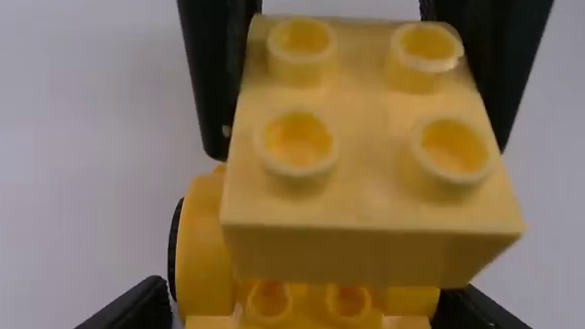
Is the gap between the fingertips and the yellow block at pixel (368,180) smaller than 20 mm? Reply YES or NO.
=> NO
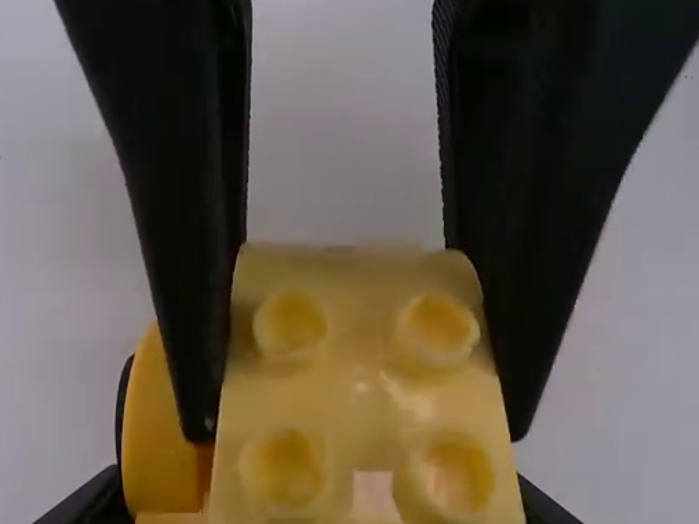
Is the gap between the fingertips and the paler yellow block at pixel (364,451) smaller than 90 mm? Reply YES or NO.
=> YES
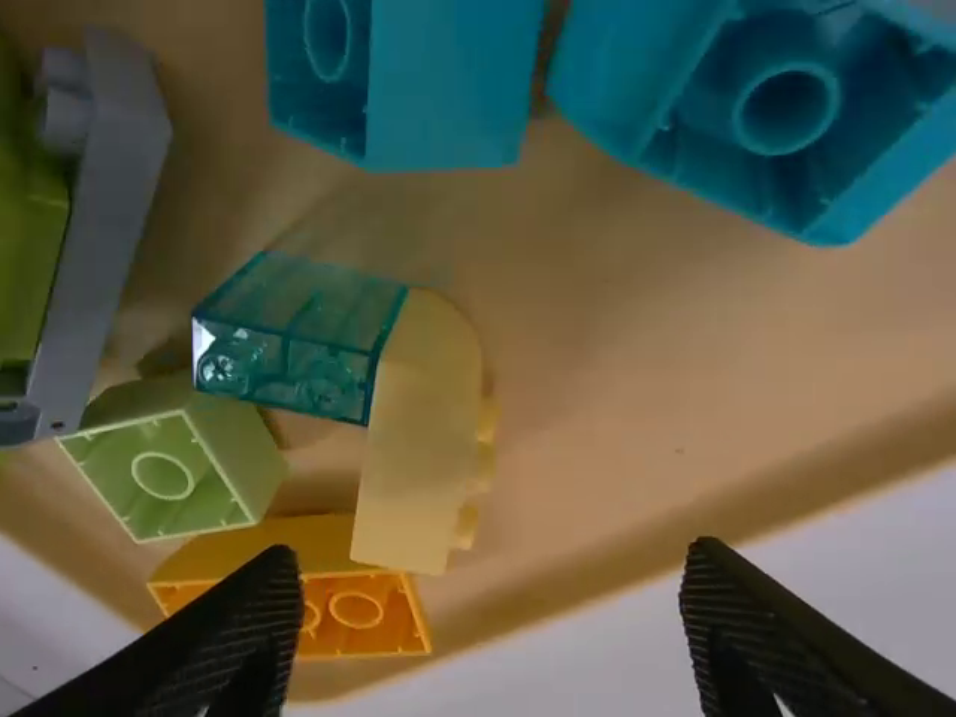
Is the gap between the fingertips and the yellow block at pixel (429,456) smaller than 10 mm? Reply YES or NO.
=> NO
